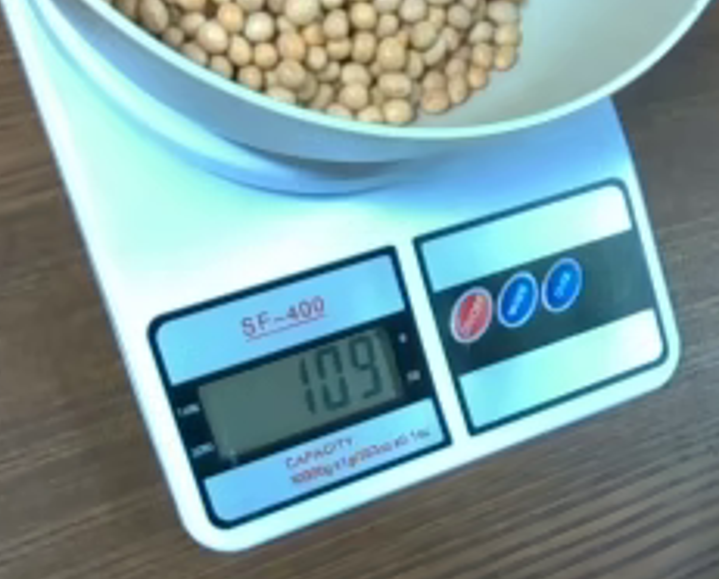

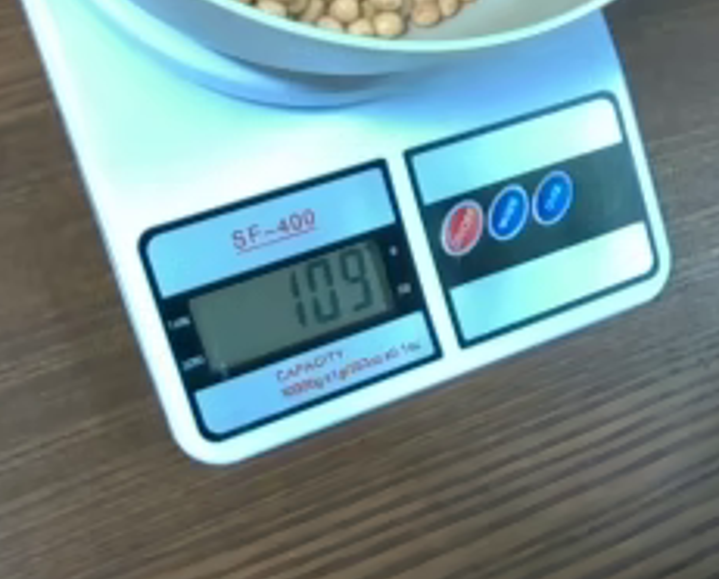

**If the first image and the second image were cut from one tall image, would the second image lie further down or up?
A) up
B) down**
B

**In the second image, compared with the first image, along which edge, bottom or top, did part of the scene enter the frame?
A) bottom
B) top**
A

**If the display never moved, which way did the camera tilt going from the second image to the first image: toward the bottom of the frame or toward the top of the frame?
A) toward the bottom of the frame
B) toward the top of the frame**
B

